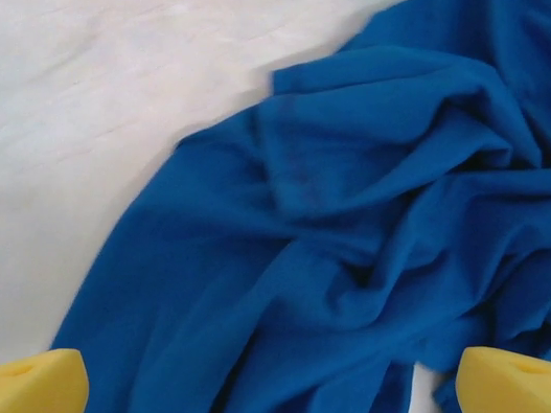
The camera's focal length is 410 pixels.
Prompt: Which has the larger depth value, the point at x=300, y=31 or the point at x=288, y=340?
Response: The point at x=300, y=31, by depth.

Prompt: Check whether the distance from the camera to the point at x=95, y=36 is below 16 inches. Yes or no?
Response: Yes

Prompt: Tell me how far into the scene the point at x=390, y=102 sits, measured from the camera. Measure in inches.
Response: About 8.2 inches.

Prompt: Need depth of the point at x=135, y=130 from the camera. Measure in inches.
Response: I'd say 9.1 inches.

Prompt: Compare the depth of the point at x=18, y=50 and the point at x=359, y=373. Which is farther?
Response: the point at x=18, y=50

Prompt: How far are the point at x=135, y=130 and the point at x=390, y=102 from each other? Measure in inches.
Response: Around 5.5 inches, point to point.

